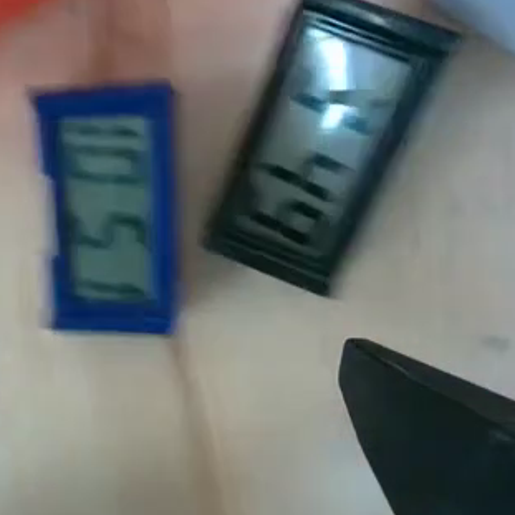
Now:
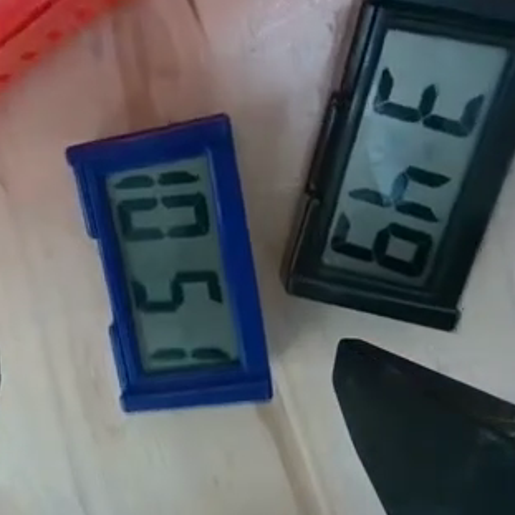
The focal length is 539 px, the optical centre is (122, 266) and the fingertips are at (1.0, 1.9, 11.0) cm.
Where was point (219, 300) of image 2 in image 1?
[143, 244]
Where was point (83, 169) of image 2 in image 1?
[44, 113]
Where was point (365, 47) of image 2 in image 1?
[295, 43]
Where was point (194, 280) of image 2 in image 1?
[125, 224]
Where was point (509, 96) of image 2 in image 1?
[400, 104]
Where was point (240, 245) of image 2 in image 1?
[166, 199]
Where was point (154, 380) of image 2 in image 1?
[81, 306]
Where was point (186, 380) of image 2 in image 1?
[107, 309]
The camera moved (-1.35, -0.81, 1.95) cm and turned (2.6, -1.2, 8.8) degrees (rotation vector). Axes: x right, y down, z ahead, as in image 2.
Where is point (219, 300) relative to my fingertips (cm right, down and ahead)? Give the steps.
Same point in image 1: (143, 244)
Lens distortion: small
With the camera's turn undone = (143, 244) rotated by (-2.6, 1.2, -8.8) degrees = (153, 265)
Disparity in x = 153 − 219 = -66 px
Pixels from centre = 153 − 122 = 31 px
Depth = (focal length × move right − pixels from centre × move ahead) ÷ disparity = (539 × (-1.35) − 31 × 1.95) ÷ (-66) = (-727.65 − 60.45) ÷ (-66) = -788.1 ÷ (-66) = 11.9 cm
Right of the camera = (x − centre x) × depth ÷ focal length = (219 − 122) × 11.9 ÷ 539 = 2.1 cm
Down from the camera = (y − centre y) × depth ÷ focal length = (300 − 266) × 11.9 ÷ 539 = 0.8 cm
From the fingertips = (right, down, depth) − fingertips = (2.1, 0.8, 11.9) − (1.0, 1.9, 11.0) = (1.1, -1.1, 0.9) cm
Between the fingers? maybe
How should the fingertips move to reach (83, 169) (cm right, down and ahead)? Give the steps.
Same point in image 1: (44, 113)
Lens distortion: small
With the camera's turn undone = (44, 113) rotated by (-2.6, 1.2, -8.8) degrees = (36, 152)
Disparity in x = 36 − 83 = -47 px
Pixels from centre = 36 − 122 = -86 px
Depth = (focal length × move right − pixels from centre × move ahead) ÷ disparity = (539 × (-1.35) − (-86) × 1.95) ÷ (-47) = (-727.65 − (-167.7)) ÷ (-47) = -559.95 ÷ (-47) = 11.9 cm
Right of the camera = (x − centre x) × depth ÷ focal length = (83 − 122) × 11.9 ÷ 539 = -0.9 cm
Down from the camera = (y − centre y) × depth ÷ focal length = (169 − 266) × 11.9 ÷ 539 = -2.1 cm
From the fingertips = (right, down, depth) − fingertips = (-0.9, -2.1, 11.9) − (1.0, 1.9, 11.0) = (-1.9, -4.0, 0.9) cm
Between the fingers? no
